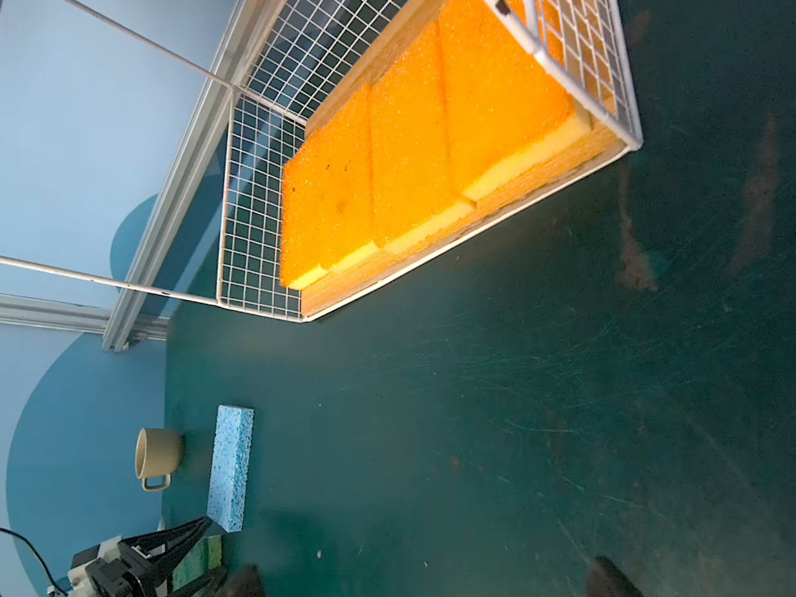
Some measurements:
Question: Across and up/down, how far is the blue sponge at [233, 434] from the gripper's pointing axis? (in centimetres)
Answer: 20.1 cm left, 20.7 cm down

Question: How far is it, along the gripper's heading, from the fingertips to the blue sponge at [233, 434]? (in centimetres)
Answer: 32.6 cm

